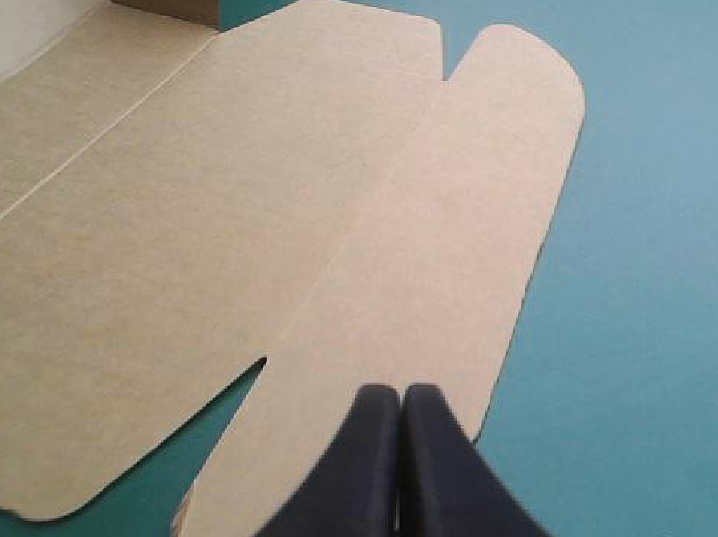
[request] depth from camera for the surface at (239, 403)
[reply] Approx. 32.2 cm.
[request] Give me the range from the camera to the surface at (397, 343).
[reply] Approx. 34.4 cm.
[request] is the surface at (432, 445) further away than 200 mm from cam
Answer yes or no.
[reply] No.
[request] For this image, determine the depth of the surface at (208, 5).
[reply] Approx. 55.9 cm.
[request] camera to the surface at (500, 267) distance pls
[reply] Approx. 38.5 cm.
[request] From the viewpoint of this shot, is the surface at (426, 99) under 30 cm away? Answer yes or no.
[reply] No.
